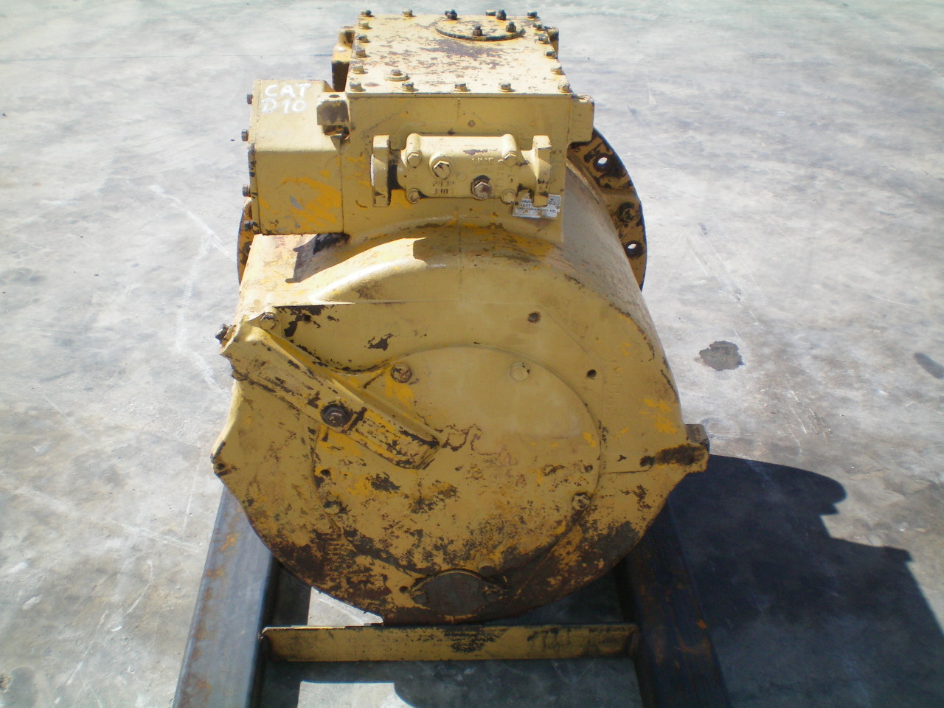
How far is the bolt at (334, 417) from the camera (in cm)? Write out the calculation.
Opposite edges: (320, 415), (352, 415)
True size ≈ 4.9 cm
Apparent size = 352 - 320 = 32 px
Focal length ≈ 1040 px
Depth = focal length × true size / apparent size = 1040 × 4.9 / 32 = 159.2 cm
